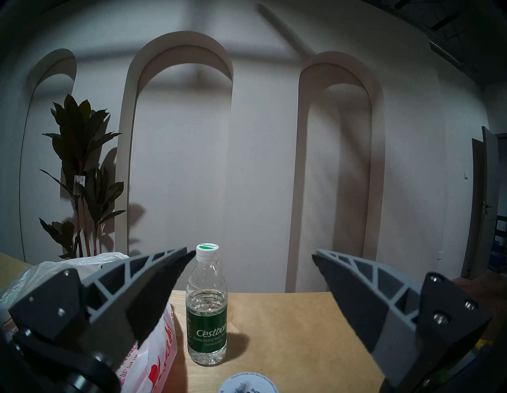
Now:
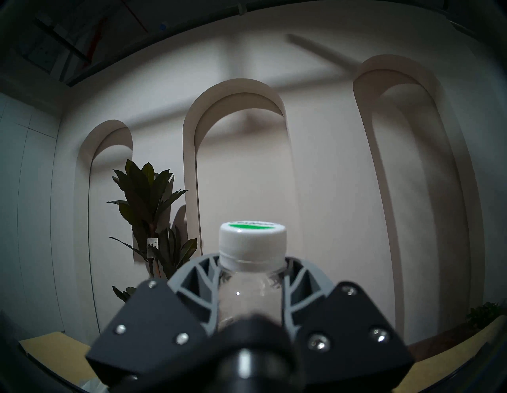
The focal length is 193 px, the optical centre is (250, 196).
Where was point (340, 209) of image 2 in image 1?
[259, 180]
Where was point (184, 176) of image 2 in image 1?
[120, 119]
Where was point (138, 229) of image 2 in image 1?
[68, 165]
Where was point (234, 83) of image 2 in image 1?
[192, 35]
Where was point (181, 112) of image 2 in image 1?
[131, 52]
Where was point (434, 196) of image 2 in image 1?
[341, 187]
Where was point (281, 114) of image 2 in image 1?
[230, 79]
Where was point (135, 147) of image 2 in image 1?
[78, 80]
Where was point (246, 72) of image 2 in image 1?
[206, 28]
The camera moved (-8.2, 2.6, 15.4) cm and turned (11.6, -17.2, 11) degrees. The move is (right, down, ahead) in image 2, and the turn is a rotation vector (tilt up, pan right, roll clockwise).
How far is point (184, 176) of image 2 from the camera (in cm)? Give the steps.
In image 1: (120, 119)
Lens distortion: too large to triangulate
Estimated depth ≈ 141.5 cm
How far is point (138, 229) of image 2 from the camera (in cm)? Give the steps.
In image 1: (68, 165)
Lens distortion: too large to triangulate
Estimated depth ≈ 114.3 cm
